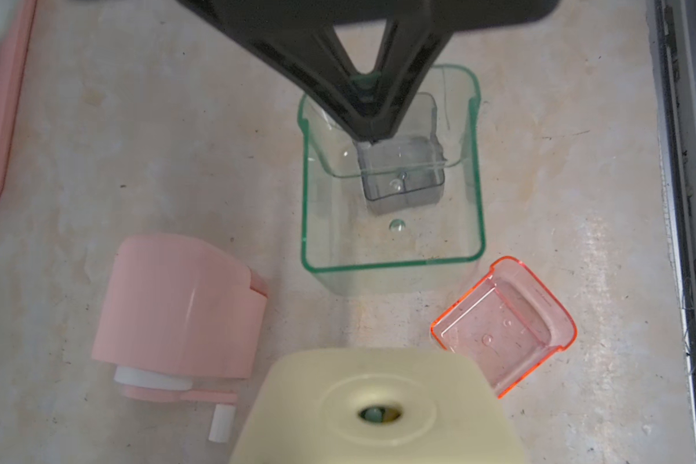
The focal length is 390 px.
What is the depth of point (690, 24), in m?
0.252
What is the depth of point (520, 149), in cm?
25.4
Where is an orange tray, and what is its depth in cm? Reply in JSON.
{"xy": [506, 324], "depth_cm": 22.8}
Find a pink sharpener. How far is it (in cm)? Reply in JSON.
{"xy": [181, 310], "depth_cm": 17.8}
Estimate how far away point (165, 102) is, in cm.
30.2
